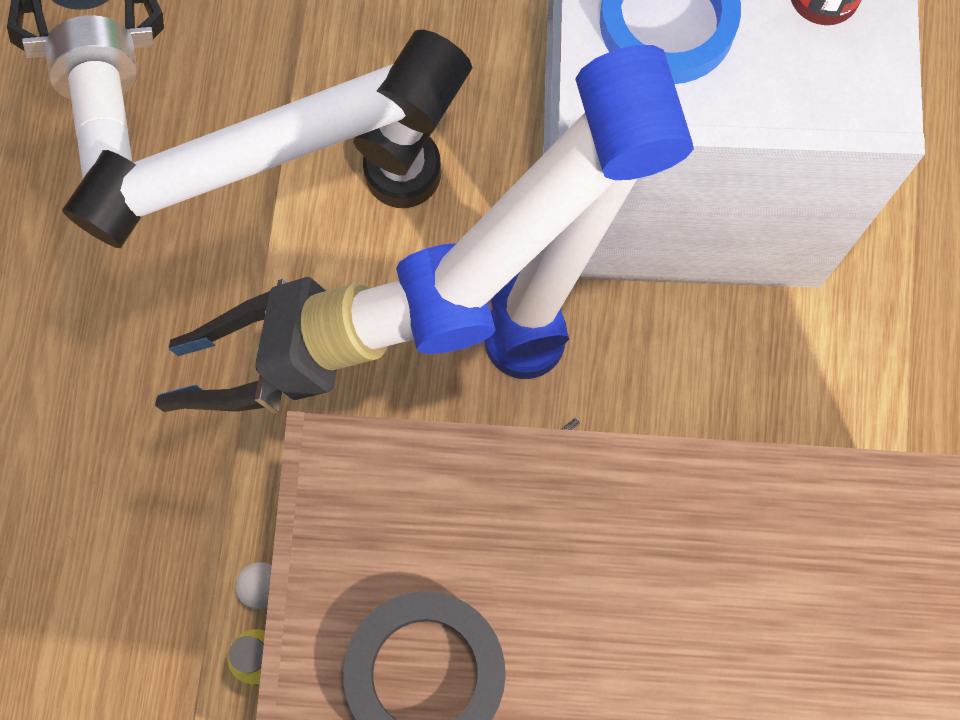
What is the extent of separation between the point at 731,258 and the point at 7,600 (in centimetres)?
123.8

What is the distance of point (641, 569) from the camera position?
1.064m

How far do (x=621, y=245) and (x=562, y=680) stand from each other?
0.434 meters

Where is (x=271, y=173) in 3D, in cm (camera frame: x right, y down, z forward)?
(-32.2, -28.8, 221.2)

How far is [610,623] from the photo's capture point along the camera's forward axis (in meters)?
1.054

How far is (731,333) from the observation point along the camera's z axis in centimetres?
139.6

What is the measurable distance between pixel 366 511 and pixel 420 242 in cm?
41.5

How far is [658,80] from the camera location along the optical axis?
88.9 centimetres

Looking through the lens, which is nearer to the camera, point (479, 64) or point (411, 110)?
point (411, 110)

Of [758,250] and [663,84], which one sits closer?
[663,84]

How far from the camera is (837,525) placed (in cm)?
107.2

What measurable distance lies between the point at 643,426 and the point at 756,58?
406 mm

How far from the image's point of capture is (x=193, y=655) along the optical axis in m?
2.030

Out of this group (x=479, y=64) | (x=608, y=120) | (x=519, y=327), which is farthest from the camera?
(x=479, y=64)

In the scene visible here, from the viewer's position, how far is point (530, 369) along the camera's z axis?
1352 mm

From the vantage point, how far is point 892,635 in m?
1.052

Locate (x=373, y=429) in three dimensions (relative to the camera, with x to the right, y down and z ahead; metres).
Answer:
(-0.081, 0.053, 1.089)
